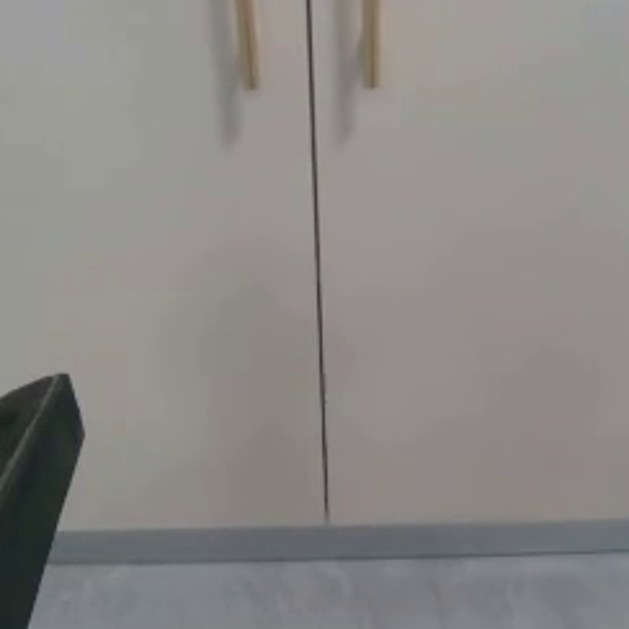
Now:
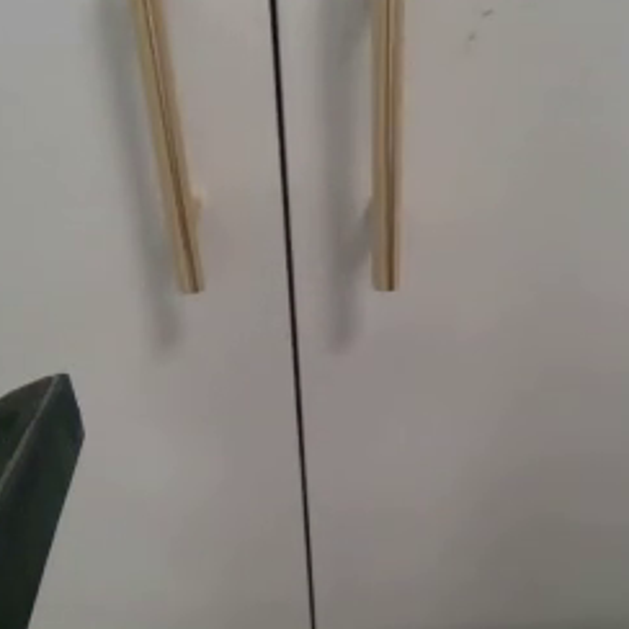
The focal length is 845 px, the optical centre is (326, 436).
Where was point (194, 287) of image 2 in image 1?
[253, 87]
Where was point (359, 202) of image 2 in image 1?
[354, 35]
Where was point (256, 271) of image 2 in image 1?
[291, 83]
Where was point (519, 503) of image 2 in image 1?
[461, 267]
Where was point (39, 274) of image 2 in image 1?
[158, 82]
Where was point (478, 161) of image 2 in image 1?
[424, 9]
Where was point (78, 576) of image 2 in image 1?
[160, 323]
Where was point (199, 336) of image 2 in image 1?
[254, 129]
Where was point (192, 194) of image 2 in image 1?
[255, 26]
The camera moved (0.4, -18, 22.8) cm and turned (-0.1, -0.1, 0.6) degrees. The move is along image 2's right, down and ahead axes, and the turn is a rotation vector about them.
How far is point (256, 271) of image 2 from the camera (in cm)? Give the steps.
In image 1: (291, 83)
Lens distortion: small
Corrected for the turn = (291, 83) rotated by (0.1, 0.1, -0.6) degrees = (289, 82)
Disparity in y = 82 - 271 = -189 px
Pixels from centre = 82 - 436 = -354 px
Depth = (focal length · move down - pixels from centre · move ahead) / disparity = (845 · (-18) - (-354) · 22.8) / (-189) = (-15210 - (-8071.2)) / (-189) = -7138.8 / (-189) = 37.8 cm
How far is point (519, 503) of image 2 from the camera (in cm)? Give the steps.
In image 1: (461, 267)
Lens distortion: small
Corrected for the turn = (461, 267) rotated by (0.1, 0.1, -0.6) degrees = (461, 264)
Disparity in y = 264 - 503 = -239 px
Pixels from centre = 264 - 436 = -172 px
Depth = (focal length · move down - pixels from centre · move ahead) / disparity = (845 · (-18) - (-172) · 22.8) / (-239) = (-15210 - (-3921.6)) / (-239) = -11288.4 / (-239) = 47.2 cm
